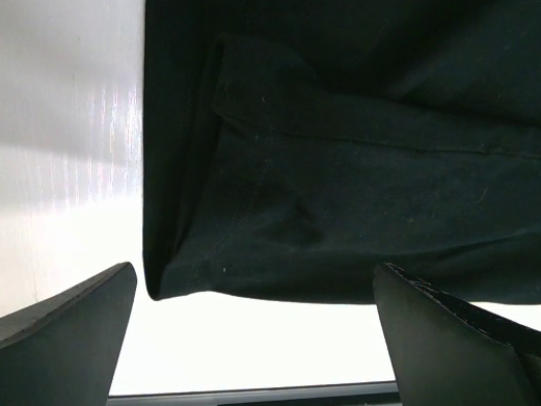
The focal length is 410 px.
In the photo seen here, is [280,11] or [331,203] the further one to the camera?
[331,203]

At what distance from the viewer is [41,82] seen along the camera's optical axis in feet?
0.491

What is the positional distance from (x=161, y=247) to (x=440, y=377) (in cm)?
14.0

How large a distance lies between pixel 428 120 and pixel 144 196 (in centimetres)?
12.5

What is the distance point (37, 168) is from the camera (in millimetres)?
168

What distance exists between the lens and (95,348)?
0.110m

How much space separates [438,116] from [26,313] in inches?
6.23

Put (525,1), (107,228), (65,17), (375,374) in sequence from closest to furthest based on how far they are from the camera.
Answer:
(65,17) < (525,1) < (107,228) < (375,374)

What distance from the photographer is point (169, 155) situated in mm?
174

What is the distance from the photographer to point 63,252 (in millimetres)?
196

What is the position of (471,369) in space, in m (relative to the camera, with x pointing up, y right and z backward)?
(-0.034, 0.041, -0.082)

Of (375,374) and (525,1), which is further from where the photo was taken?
(375,374)

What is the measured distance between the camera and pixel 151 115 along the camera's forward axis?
0.538ft

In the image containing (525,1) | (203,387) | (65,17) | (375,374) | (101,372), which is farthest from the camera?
(375,374)

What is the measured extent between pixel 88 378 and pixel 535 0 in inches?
8.00

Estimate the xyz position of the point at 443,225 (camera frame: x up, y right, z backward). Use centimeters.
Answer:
(-1.1, 8.4, -19.9)

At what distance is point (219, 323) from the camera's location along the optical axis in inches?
9.92

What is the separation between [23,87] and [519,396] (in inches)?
6.83

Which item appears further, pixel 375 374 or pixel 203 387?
pixel 375 374

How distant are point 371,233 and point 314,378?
0.182 metres

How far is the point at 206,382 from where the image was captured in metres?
0.290

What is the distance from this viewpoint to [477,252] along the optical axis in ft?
0.742

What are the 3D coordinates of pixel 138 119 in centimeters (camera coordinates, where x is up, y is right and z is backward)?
(3.4, -5.4, -16.6)
